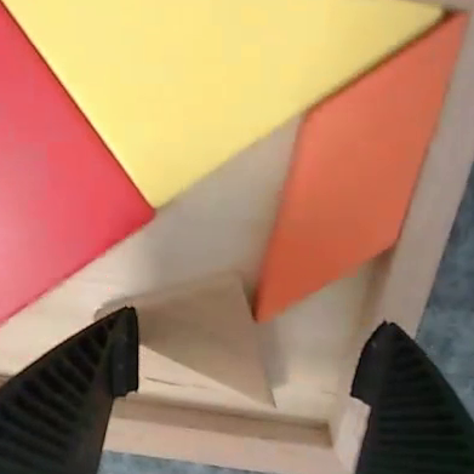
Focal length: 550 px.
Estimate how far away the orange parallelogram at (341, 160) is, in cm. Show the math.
Physical span ≈ 2.8 cm
Edge pixels: (294, 145), (415, 185)
Apparent span = √((415 - 294)² + (185 - 145)²) = 127 px
Depth = focal length × physical span / apparent span = 550 × 2.8 / 127 = 12.1 cm
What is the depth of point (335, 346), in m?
0.137
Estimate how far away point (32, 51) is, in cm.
11.3
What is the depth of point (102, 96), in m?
0.115
